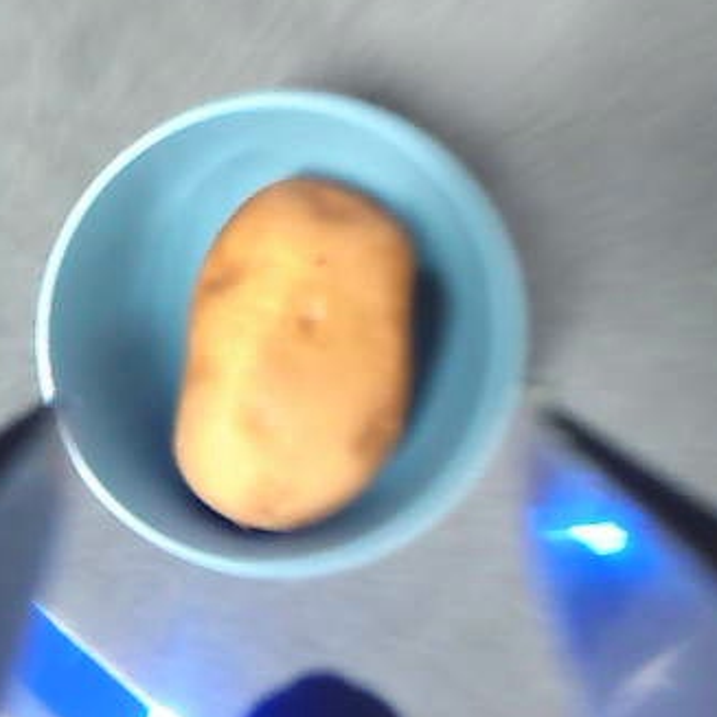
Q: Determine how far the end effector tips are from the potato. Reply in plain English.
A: The potato is 4.5 in away.
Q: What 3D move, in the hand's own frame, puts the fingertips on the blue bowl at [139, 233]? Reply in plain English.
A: You'd move 1.8 in to the left, 1.0 in down and 5.4 in forward.
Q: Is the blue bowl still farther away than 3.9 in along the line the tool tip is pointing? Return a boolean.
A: True
